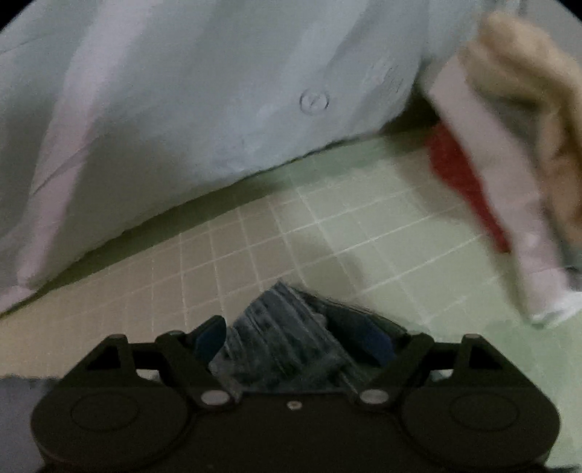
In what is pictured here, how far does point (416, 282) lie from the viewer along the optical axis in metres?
0.232

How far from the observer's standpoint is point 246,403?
54 mm

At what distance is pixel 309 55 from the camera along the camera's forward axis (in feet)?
0.715

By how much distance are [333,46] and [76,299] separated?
0.456m

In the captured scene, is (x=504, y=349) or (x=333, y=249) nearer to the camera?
(x=504, y=349)

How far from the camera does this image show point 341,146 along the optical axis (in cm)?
38.3

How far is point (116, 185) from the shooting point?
0.251 m

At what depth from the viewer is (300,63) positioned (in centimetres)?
22.2

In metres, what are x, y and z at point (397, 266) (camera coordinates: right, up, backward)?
(0.097, -0.013, -0.246)

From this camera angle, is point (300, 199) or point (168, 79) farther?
point (300, 199)

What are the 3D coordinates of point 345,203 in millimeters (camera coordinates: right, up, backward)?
(57, 56, -309)

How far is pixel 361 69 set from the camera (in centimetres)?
24.5

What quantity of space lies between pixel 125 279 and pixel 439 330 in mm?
354

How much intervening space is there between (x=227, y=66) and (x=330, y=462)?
275 mm

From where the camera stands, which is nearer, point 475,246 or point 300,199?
point 475,246

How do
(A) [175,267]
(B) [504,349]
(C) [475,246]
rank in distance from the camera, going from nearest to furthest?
(B) [504,349]
(C) [475,246]
(A) [175,267]

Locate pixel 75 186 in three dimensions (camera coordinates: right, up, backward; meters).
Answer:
(-0.246, 0.073, -0.222)

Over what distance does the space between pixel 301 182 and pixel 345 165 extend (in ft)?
0.224

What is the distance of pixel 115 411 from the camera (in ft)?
0.140

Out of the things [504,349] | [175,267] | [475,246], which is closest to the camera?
[504,349]

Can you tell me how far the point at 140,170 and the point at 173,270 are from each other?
0.120 m

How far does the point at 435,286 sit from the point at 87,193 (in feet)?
1.238

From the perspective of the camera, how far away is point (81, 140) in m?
0.191
